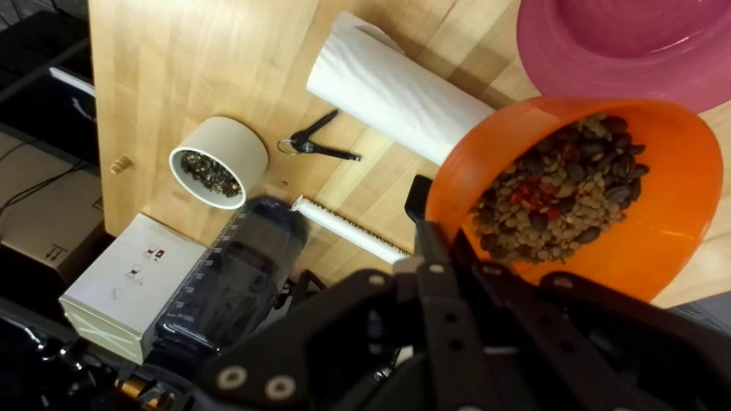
farther target (the purple bowl at (623, 71), the orange bowl at (679, 212)) ... The purple bowl.
farther target (the dry mix at (559, 197), point (131, 359)) ... Point (131, 359).
farther target (point (514, 63), point (574, 160)) ... Point (514, 63).
farther target (point (228, 120), point (52, 175)) ... Point (52, 175).
farther target (point (132, 305), point (175, 37)) ... Point (132, 305).
true distance the purple bowl at (623, 71) to the orange bowl at (679, 212) ... 11.2 centimeters.
